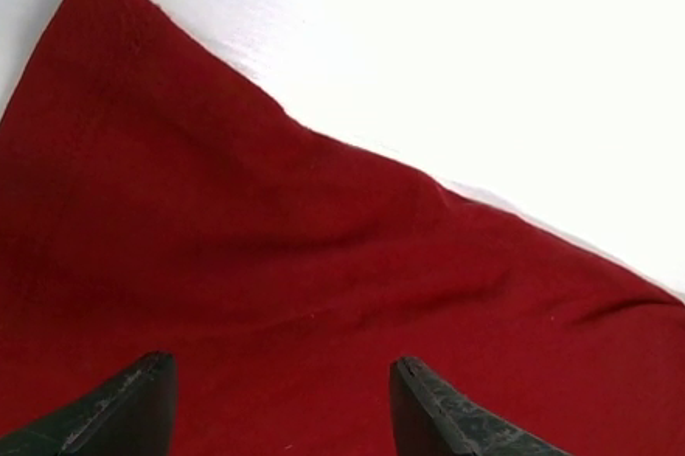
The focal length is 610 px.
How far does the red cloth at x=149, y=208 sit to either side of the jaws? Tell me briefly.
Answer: Approximately 4.5 centimetres to the left.
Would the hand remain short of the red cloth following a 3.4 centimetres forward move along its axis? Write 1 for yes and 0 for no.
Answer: 1
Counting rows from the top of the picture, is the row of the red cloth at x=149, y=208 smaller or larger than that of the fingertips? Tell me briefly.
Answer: The row number is smaller for the red cloth at x=149, y=208.
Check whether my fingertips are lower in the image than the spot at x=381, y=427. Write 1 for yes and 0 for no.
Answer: 0.
